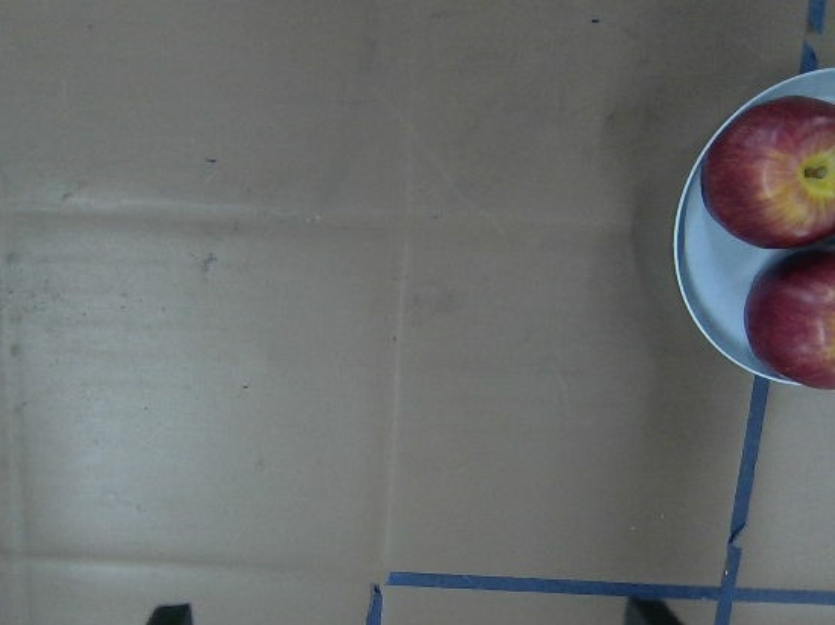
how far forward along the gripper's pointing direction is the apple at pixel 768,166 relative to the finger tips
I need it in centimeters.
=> About 21.1 centimeters.
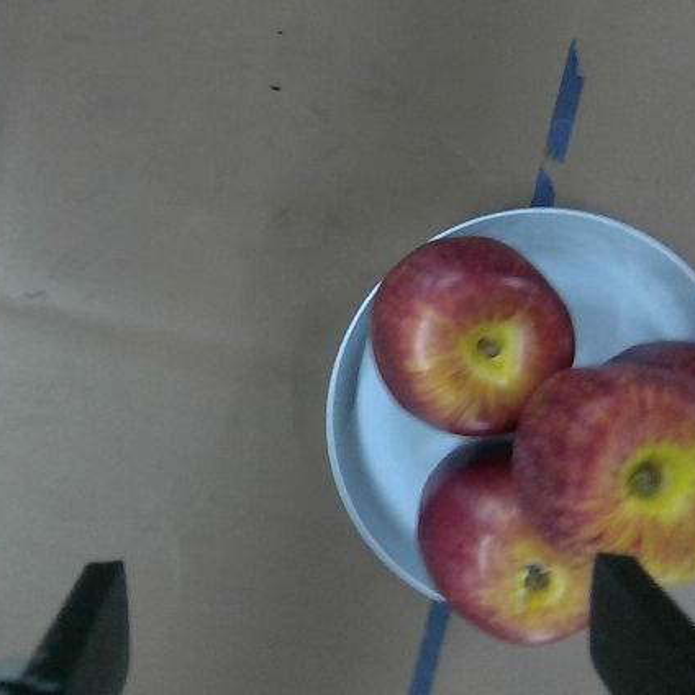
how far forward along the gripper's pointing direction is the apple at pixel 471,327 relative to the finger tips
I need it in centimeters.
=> About 11.6 centimeters.
